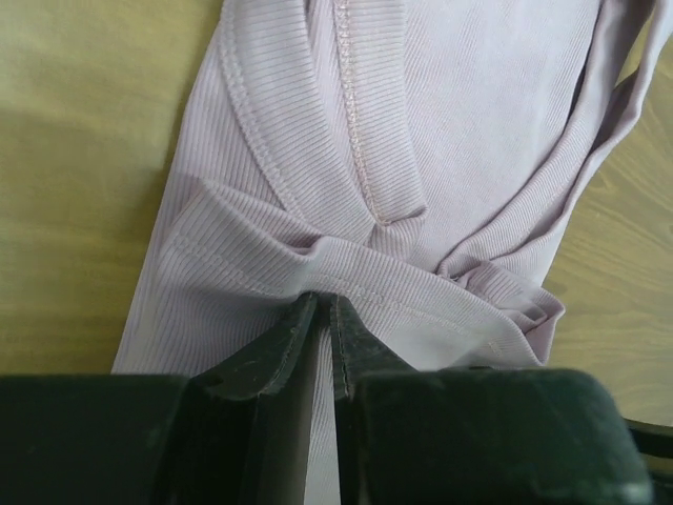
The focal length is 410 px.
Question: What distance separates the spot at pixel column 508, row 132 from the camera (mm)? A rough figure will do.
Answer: 189 mm

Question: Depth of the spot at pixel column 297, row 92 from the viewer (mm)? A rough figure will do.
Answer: 126 mm

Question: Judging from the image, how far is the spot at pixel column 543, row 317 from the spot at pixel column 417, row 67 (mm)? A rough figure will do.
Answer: 147 mm

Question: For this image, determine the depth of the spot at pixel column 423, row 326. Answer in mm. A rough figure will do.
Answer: 175 mm

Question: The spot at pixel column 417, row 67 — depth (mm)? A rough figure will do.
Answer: 156 mm

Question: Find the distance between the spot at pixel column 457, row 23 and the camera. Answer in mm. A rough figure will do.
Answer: 159 mm

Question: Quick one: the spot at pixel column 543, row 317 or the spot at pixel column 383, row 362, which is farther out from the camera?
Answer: the spot at pixel column 543, row 317

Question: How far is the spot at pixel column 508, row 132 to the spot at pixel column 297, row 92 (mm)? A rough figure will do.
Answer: 111 mm

